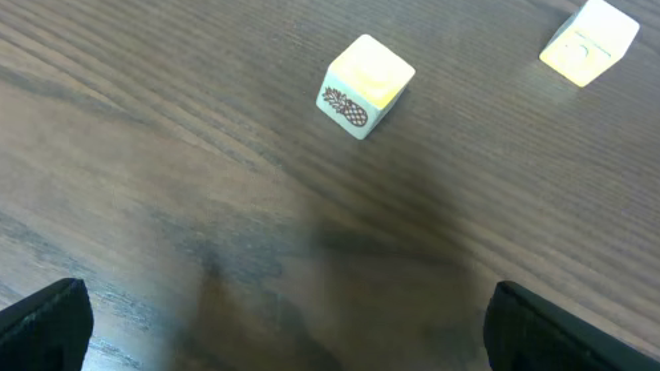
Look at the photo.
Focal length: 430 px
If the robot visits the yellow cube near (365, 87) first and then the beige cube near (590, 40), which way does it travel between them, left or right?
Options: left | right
right
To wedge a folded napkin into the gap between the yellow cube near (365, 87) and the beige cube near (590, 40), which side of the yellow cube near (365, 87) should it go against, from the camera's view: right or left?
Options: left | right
right
